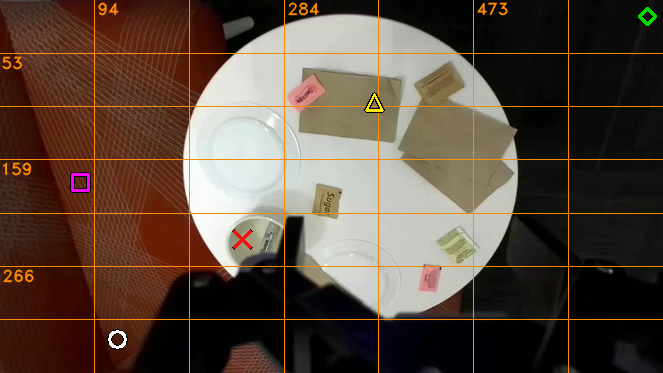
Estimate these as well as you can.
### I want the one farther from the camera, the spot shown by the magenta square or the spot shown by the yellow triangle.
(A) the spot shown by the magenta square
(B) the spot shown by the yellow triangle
A

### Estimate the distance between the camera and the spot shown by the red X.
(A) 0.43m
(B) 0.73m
B

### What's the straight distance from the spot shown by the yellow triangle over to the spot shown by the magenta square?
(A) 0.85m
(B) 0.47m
A

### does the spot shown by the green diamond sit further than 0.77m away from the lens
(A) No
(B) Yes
B

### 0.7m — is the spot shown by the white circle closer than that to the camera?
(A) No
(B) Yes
A

